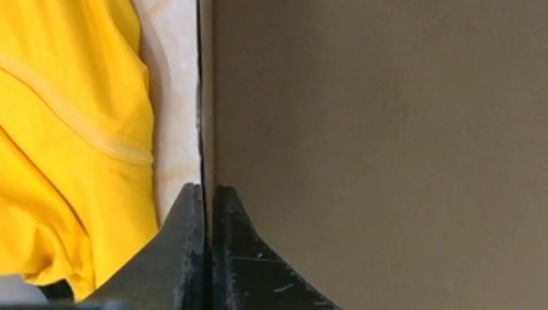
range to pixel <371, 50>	171 mm
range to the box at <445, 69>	180 mm
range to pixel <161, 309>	75 mm
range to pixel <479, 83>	185 mm
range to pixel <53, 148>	507 mm
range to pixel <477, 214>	202 mm
